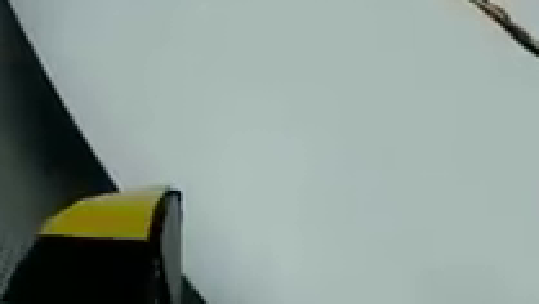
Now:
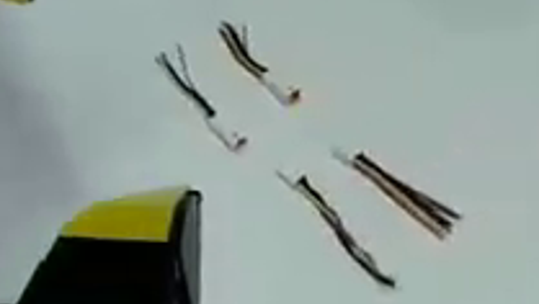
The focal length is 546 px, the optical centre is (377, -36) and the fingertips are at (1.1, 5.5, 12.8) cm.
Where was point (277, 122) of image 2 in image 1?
out of view
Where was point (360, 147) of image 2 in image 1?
out of view
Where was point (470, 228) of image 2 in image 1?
out of view
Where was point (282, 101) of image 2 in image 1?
out of view
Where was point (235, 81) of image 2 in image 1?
out of view
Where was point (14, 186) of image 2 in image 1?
[122, 42]
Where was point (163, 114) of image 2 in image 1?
out of view
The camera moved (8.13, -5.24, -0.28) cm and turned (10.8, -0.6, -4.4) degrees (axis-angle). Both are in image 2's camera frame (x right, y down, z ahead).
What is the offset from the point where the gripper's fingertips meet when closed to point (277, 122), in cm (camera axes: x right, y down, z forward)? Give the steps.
In image 1: out of view, so can't triangulate
Depth by eye ~ 31.2 cm
Right of the camera ~ -6.0 cm
Down from the camera ~ 9.4 cm
From the fingertips = (right, down, depth) - fingertips = (-6.0, 9.4, 31.2) - (1.1, 5.5, 12.8) = (-7.1, 3.9, 18.4) cm
Would closing now pinch that exact spot? no
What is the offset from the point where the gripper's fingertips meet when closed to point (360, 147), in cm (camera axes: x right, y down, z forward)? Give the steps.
In image 1: out of view, so can't triangulate
Depth by eye ~ 30.1 cm
Right of the camera ~ -1.0 cm
Down from the camera ~ 10.5 cm
From the fingertips = (right, down, depth) - fingertips = (-1.0, 10.5, 30.1) - (1.1, 5.5, 12.8) = (-2.1, 5.0, 17.3) cm
Would closing now pinch that exact spot? no
